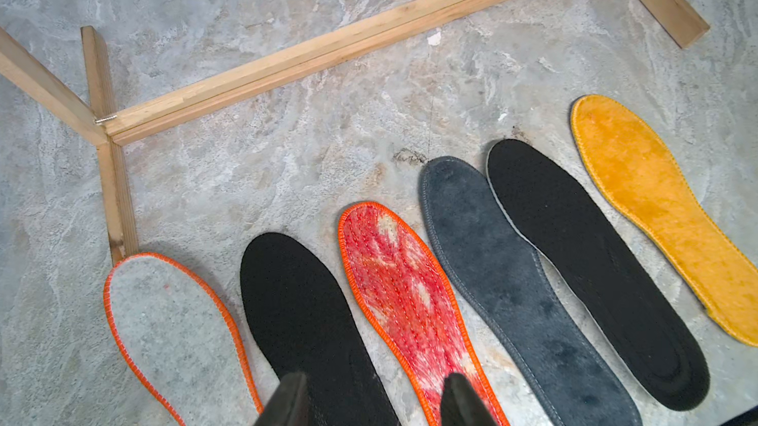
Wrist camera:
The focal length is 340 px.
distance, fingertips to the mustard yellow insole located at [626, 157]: 33.9 centimetres.
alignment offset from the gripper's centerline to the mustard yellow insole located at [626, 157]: Right: 24.0 centimetres, down: 2.6 centimetres.
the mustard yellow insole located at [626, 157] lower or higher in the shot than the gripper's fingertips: Higher.
